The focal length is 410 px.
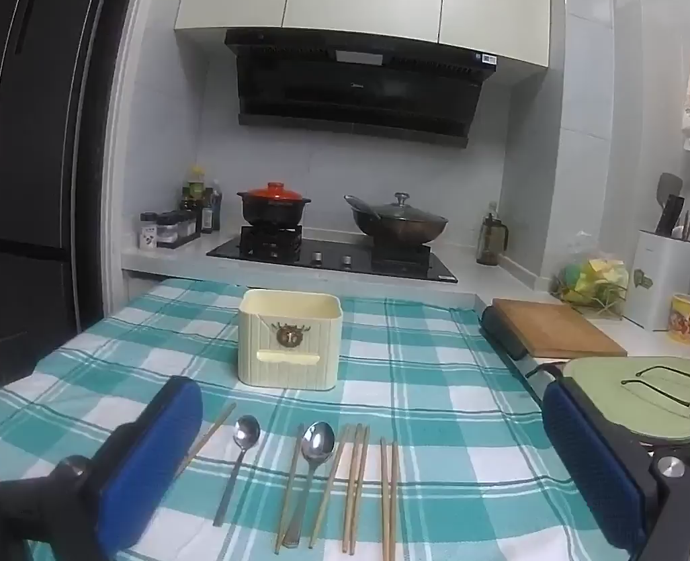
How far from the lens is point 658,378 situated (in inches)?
20.91

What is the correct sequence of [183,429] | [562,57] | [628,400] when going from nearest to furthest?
1. [183,429]
2. [628,400]
3. [562,57]

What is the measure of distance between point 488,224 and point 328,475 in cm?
123.8

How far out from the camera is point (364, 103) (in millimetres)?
1358

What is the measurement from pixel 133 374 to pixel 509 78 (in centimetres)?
151.1

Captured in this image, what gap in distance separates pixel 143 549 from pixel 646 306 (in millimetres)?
1121

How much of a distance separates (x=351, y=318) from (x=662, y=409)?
2.233ft

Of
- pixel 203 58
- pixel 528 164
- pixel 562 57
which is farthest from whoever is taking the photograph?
pixel 203 58

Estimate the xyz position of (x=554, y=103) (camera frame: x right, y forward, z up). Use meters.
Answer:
(0.635, 1.054, 0.536)

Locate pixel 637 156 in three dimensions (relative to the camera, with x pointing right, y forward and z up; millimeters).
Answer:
(803, 887, 331)

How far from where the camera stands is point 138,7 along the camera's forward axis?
84.2 cm

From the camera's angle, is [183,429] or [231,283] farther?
[231,283]

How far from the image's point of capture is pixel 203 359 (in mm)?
681

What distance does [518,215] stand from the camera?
1344mm

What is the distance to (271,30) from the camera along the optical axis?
1.098 metres

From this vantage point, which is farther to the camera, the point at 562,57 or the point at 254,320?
the point at 562,57

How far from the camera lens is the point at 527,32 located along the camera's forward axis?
3.463 ft

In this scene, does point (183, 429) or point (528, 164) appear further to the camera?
point (528, 164)

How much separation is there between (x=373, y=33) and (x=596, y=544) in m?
1.305

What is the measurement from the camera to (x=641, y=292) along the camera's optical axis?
870 mm

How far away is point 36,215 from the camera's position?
1.007 meters

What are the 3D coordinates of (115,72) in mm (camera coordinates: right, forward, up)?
(-633, 884, 547)

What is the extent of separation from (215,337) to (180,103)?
3.169ft
